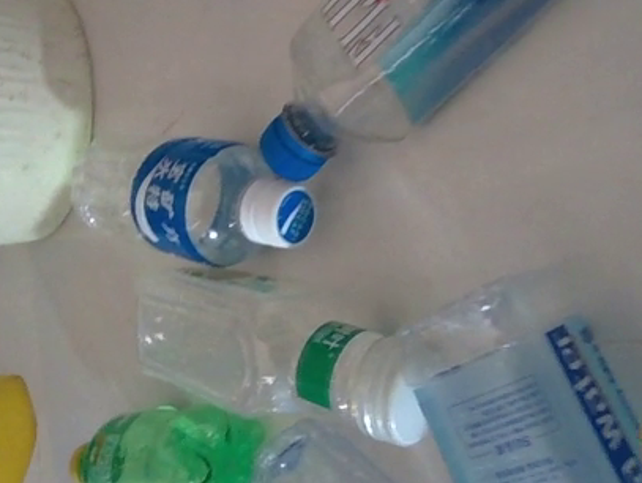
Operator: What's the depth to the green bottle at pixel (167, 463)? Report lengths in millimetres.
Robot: It's roughly 329 millimeters from the lens.
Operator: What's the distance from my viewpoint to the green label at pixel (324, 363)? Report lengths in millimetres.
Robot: Depth: 258 millimeters.
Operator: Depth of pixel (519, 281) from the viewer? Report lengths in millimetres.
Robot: Pixel (519, 281) sits about 217 millimeters away.
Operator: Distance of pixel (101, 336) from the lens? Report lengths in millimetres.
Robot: Around 471 millimeters.
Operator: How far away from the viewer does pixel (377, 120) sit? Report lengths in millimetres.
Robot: 239 millimeters from the camera.
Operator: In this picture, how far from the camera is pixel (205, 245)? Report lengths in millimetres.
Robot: It's 297 millimeters away.
